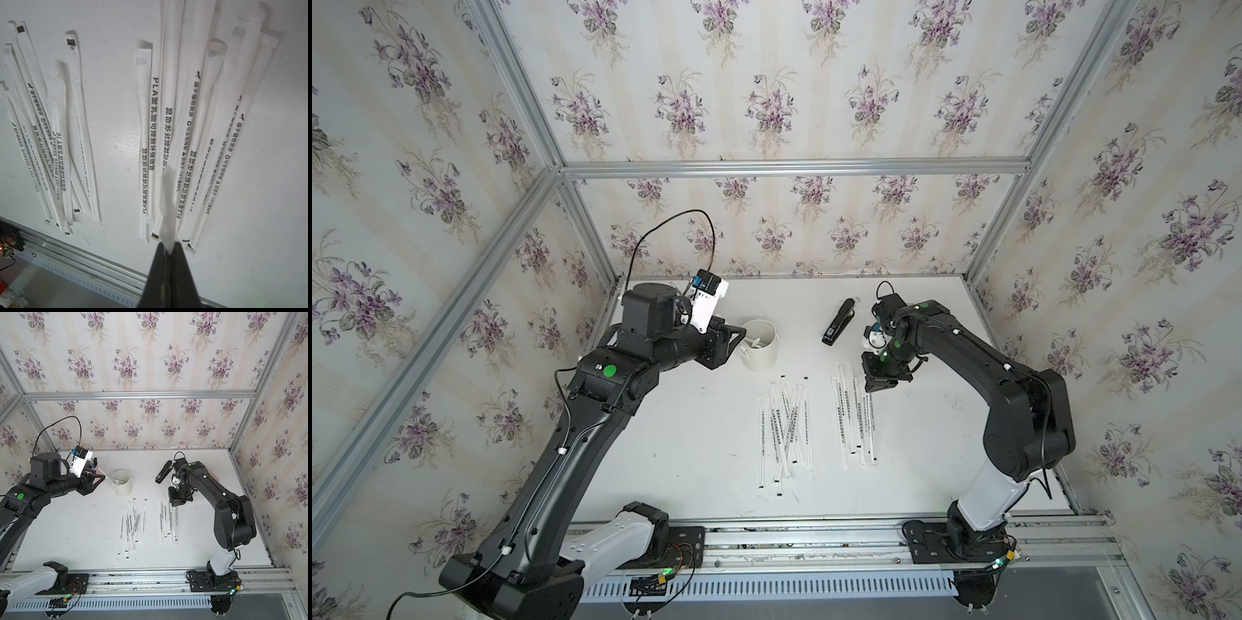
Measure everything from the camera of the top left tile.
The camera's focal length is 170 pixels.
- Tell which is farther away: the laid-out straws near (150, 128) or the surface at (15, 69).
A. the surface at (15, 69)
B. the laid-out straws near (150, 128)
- A
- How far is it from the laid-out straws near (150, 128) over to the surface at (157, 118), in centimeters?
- 1.2 cm.
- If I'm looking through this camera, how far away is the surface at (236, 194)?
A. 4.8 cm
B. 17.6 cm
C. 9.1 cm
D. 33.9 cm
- B
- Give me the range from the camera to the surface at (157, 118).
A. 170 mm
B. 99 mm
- A
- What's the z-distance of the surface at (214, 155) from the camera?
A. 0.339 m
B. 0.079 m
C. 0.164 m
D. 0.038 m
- C
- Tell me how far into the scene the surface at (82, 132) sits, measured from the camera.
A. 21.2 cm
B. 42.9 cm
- A
